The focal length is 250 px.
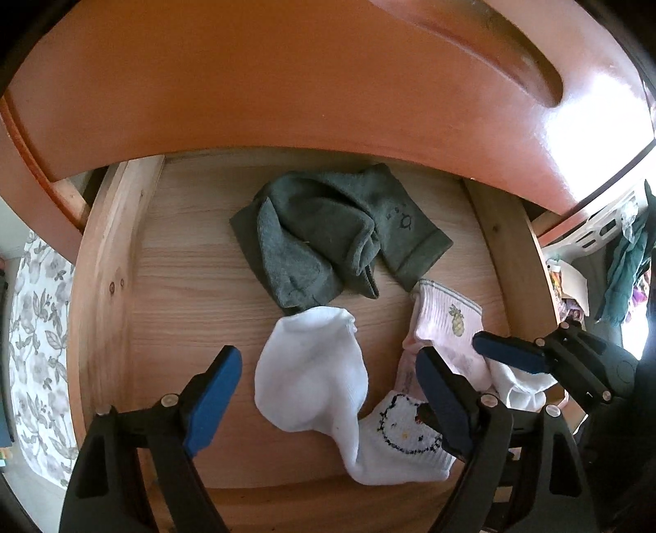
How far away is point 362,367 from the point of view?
131 mm

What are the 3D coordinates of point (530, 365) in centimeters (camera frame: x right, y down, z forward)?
(11.7, 4.8, 10.4)

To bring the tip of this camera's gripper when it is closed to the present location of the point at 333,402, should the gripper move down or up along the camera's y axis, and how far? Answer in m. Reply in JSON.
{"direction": "down", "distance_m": 0.029}

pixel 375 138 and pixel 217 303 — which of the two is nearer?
pixel 375 138

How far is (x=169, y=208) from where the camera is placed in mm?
164

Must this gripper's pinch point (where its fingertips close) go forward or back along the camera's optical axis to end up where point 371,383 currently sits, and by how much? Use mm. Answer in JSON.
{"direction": "forward", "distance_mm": 31}

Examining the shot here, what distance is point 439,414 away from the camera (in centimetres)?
7.9

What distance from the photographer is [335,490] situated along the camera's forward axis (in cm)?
12.0

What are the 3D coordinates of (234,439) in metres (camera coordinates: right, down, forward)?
(-0.059, 0.099, 0.129)

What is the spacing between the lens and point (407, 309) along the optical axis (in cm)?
18.6

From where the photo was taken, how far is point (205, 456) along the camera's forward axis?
4.68 inches

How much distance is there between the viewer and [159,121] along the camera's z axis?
0.06 m

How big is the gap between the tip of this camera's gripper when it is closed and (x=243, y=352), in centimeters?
5.7

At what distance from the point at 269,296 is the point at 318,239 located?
0.164 ft

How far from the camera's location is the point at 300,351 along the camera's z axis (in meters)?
0.14

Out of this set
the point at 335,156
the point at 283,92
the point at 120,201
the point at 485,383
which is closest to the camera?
the point at 283,92

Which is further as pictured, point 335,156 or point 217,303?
point 335,156

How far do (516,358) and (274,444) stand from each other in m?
0.16

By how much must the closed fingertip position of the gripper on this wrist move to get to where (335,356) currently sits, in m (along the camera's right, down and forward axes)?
(0.004, 0.005, 0.001)

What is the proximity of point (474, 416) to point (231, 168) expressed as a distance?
0.23 metres

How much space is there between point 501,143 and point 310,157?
0.538 ft

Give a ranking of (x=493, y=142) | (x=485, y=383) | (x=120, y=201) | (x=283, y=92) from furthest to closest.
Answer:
(x=485, y=383)
(x=120, y=201)
(x=493, y=142)
(x=283, y=92)

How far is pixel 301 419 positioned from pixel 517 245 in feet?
0.80

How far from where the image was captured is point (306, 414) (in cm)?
12.8

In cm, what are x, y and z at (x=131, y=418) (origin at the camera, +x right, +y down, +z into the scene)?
(-6.8, 4.7, 5.7)

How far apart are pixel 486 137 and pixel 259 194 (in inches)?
5.42

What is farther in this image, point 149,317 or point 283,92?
point 149,317
